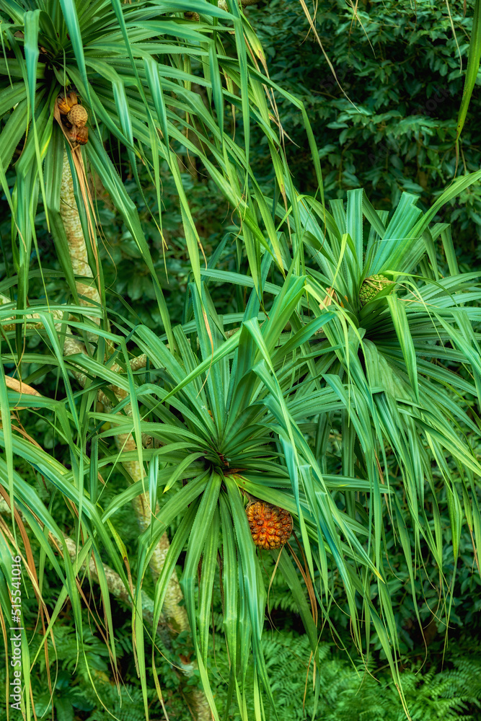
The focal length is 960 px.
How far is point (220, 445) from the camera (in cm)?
319.7
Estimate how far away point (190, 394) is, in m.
3.18
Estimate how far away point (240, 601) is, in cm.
297.7
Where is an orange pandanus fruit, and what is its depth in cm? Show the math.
Position in the image: (269, 525)
Opposite edges: (252, 503), (283, 544)
Apparent span = sqrt((283 - 252)^2 + (544 - 503)^2) = 51 px
Actual span: about 17.0 cm
Depth = focal length * actual span / apparent span = 960 * 17.0 / 51 = 320.0 cm
